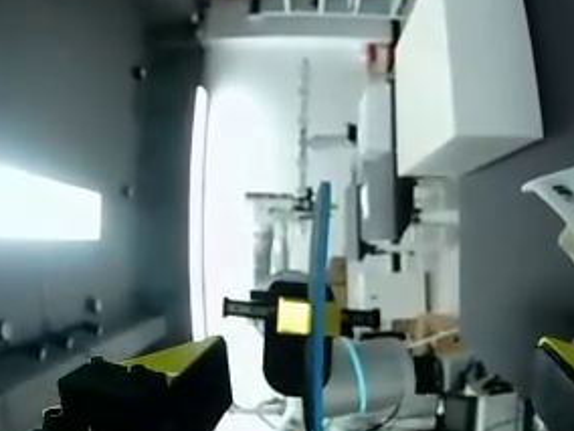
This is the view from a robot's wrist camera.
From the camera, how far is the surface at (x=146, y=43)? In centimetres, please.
496.8cm

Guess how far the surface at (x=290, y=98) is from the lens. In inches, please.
191.2in

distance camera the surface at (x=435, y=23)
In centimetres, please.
58.4cm

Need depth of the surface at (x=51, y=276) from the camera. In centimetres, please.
328.2cm

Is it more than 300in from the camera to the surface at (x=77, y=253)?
no

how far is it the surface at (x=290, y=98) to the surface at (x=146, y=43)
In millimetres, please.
2042mm

